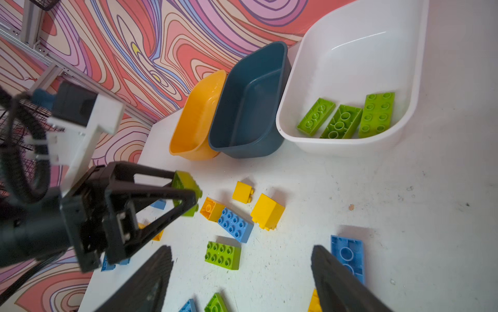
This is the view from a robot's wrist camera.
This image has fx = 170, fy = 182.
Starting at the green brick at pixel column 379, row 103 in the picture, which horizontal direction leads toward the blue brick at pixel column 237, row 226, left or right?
Left
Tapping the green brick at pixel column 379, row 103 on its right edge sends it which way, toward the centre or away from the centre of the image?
Toward the centre
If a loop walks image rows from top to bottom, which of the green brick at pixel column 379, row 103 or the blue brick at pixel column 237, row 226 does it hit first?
The green brick
